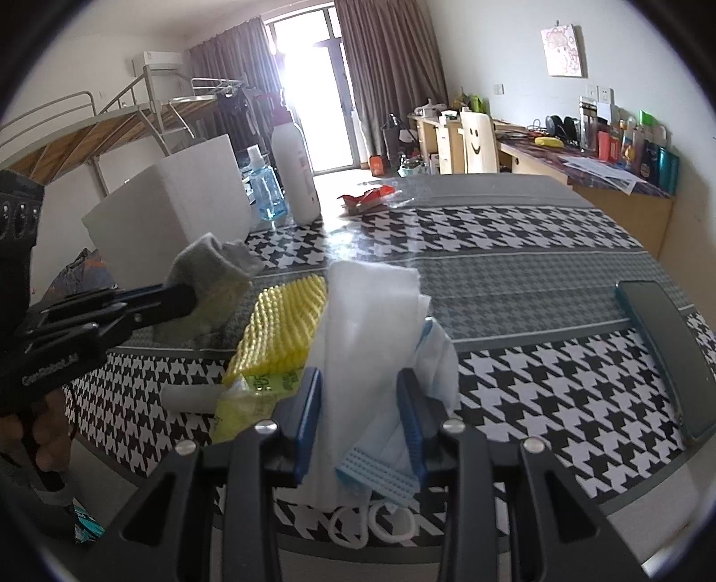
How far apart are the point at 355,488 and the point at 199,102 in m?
2.97

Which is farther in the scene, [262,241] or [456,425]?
[262,241]

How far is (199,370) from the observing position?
0.20m

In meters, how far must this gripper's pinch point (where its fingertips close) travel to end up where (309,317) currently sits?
0.06

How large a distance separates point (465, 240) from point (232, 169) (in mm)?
315

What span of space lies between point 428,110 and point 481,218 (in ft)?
8.12

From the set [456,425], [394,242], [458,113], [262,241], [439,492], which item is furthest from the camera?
[458,113]

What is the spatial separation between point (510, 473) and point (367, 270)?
0.340 feet

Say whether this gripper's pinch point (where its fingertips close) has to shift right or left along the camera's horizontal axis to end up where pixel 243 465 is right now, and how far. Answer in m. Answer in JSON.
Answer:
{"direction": "left", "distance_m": 0.031}

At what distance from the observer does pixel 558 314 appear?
0.17 meters

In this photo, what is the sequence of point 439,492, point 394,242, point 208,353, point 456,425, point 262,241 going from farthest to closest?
point 262,241
point 394,242
point 208,353
point 439,492
point 456,425

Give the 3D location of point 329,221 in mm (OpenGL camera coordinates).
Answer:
(-39, 113, -359)

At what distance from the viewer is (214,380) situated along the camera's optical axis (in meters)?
0.18

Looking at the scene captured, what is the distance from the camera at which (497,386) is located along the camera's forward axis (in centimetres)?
14.2

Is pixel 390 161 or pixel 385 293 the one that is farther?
pixel 390 161

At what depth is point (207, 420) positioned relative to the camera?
15.7 centimetres

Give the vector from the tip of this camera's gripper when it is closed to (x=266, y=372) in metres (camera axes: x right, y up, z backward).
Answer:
(-0.052, -0.001, -0.013)

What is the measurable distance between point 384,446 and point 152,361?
0.800 ft

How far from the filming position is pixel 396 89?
8.664 feet

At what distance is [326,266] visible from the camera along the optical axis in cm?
27.4

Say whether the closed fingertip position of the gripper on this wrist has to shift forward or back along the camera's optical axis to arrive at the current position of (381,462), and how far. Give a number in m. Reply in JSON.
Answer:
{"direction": "back", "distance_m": 0.035}

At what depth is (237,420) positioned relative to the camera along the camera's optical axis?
0.12 metres

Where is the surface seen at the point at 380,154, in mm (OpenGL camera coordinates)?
(277, 1923, -3125)

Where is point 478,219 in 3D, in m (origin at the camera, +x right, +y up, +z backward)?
(0.146, 0.104, -0.300)

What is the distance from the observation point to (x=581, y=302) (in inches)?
6.78

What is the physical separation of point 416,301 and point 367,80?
3720mm
